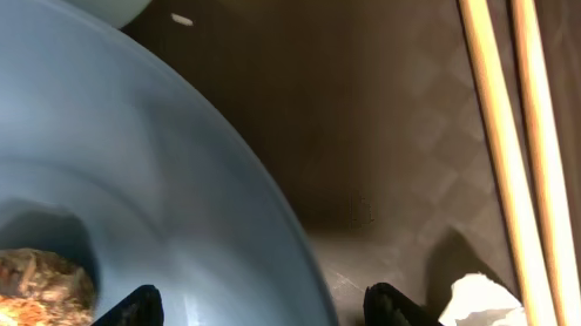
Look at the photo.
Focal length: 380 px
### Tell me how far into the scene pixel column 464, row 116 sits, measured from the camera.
Pixel column 464, row 116 has a depth from the camera of 12.7 cm.

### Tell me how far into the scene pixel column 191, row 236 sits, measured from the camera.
Pixel column 191, row 236 has a depth from the camera of 11.8 cm.

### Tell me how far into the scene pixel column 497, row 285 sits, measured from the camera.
Pixel column 497, row 285 has a depth from the camera of 12.7 cm.

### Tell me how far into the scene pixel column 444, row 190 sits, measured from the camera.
Pixel column 444, row 190 has a depth from the camera of 12.9 cm.

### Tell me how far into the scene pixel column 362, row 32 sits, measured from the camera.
Pixel column 362, row 32 has a depth from the camera of 12.5 cm.

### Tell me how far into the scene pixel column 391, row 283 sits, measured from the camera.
Pixel column 391, row 283 has a depth from the camera of 12.9 cm.

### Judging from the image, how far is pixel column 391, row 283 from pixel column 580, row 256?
Straight-line distance, pixel column 391, row 283 to pixel column 580, row 256: 6.3 cm.

